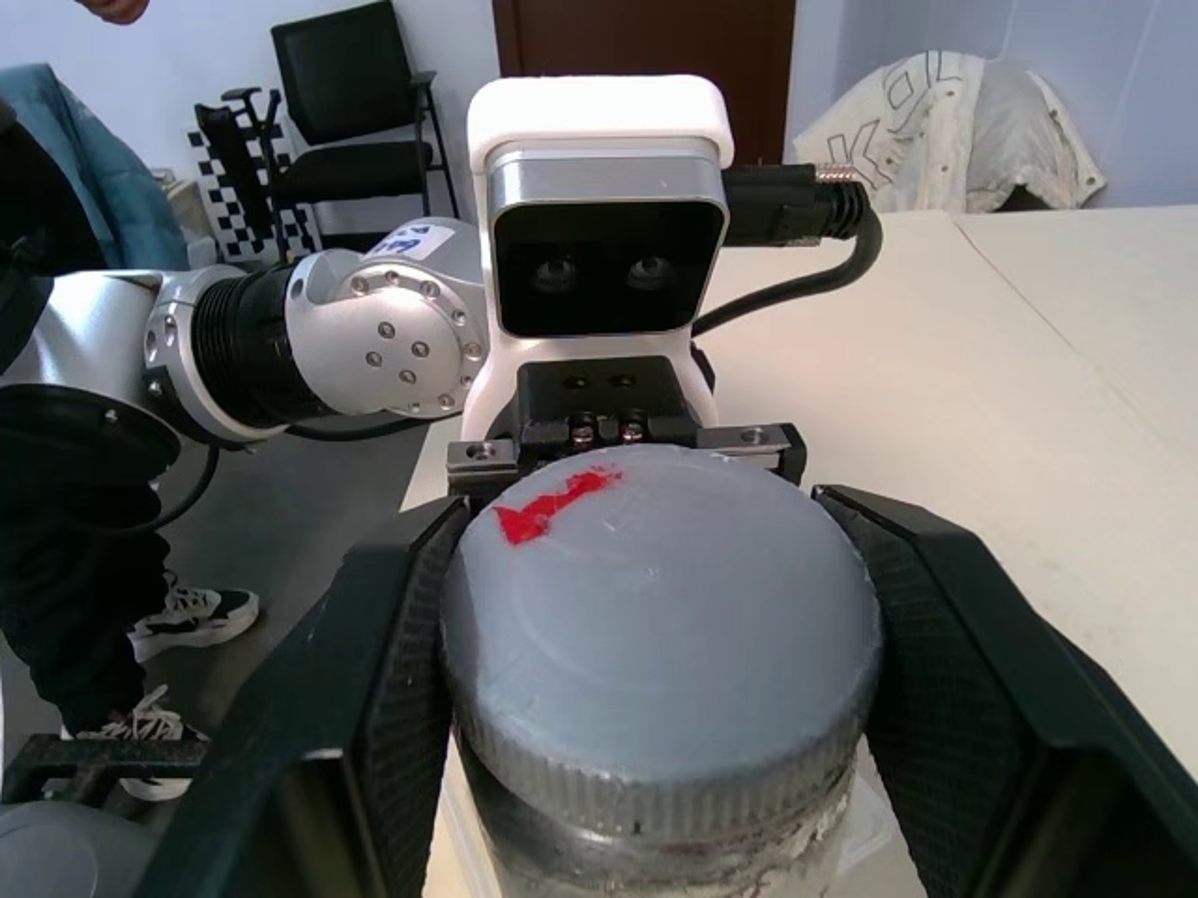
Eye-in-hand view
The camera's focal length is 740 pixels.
depth to the grey lid seen at <663, 646>: 0.072 metres
the grey lid seen at <663, 646> width across: 0.045 metres
